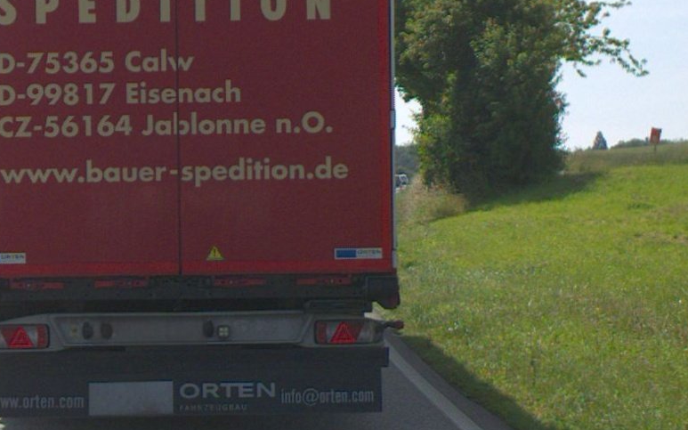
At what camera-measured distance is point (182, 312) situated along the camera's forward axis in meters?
19.6

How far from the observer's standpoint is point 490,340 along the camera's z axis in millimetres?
26364

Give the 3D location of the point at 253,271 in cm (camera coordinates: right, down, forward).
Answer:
(-52, 32, 1746)

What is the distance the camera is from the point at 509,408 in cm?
2014

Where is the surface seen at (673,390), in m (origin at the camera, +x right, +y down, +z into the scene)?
(2.21, 1.17, 20.73)

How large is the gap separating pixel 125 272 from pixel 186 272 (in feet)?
1.15

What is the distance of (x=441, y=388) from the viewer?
2183cm

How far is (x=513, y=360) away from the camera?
2437 centimetres

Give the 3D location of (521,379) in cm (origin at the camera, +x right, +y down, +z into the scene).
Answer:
(126, 117, 2195)

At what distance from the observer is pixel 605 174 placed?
80.4 meters

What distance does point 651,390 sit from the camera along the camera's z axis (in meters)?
20.7

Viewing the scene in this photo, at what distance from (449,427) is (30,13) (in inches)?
142

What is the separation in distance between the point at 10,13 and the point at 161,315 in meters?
2.87

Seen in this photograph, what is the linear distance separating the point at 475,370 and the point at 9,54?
740 centimetres

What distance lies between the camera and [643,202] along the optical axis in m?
73.8

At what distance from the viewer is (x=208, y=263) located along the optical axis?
17394mm

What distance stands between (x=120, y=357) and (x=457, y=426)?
2.90 meters
